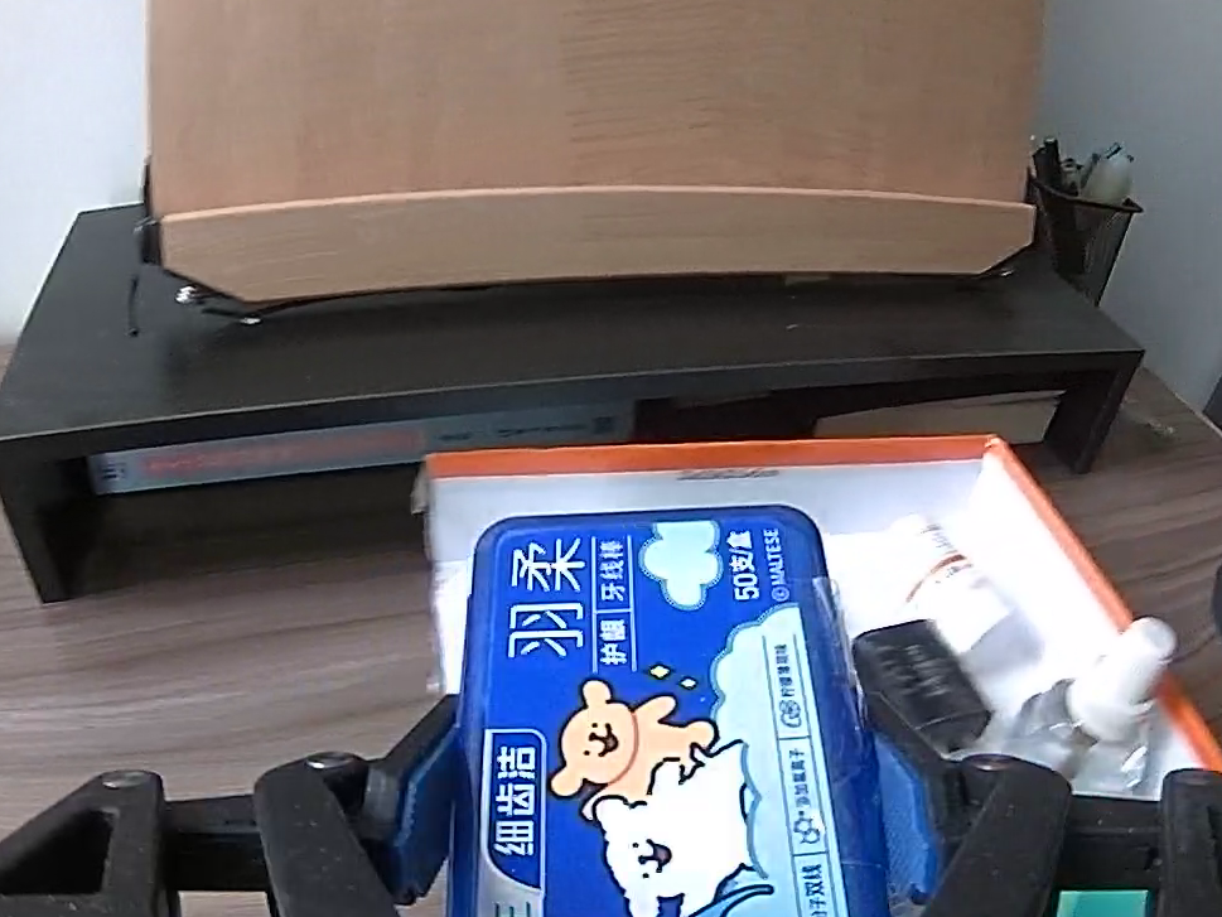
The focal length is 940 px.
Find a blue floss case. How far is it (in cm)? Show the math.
Position in the image: (671, 765)
Endpoints: (465, 766), (873, 746)
Size in the image = sqrt((873 - 465)^2 + (766 - 746)^2) = 408 px
True size ≈ 5.5 cm
Depth = focal length * true size / size in the image = 940 * 5.5 / 408 = 12.7 cm
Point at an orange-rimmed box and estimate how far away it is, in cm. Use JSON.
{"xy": [854, 486], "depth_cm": 36.8}
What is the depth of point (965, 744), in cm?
29.5
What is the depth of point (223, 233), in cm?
30.0
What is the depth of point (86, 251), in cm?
35.1
